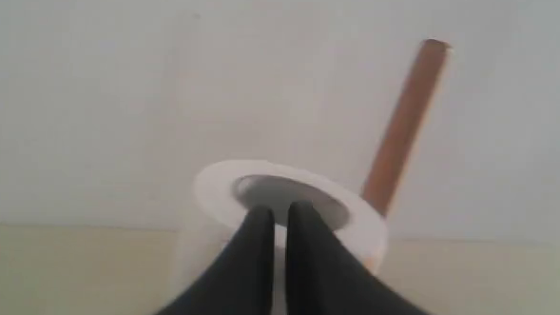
the wooden holder seen at (406, 126) lateral side vs the fingertips: right
the wooden holder seen at (406, 126) offset from the jaw tips along pointing direction: 226 millimetres
